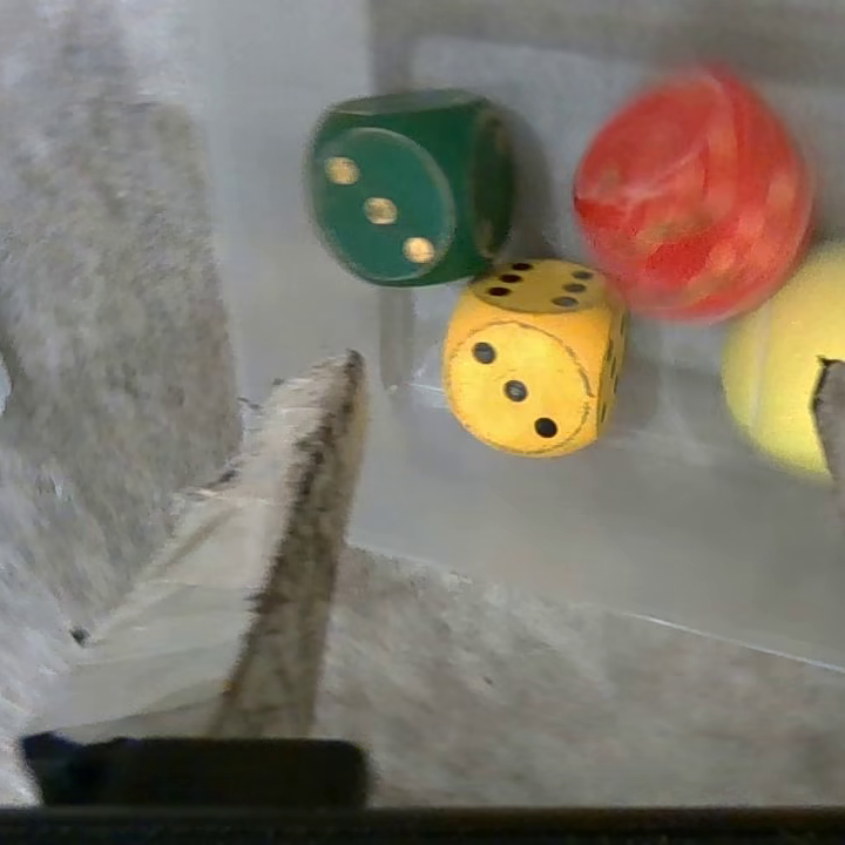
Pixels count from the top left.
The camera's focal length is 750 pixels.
[request] If the dice at (411, 150) and the red die at (693, 177) were packed into a tray keeping their left-to-right order from the photo, which end would the dice at (411, 150) go in, right or left?
[reply] left
[request] Excluding the object nearer the right edge of the view, which one remains, the dice at (411, 150) or the red die at (693, 177)?
[reply] the dice
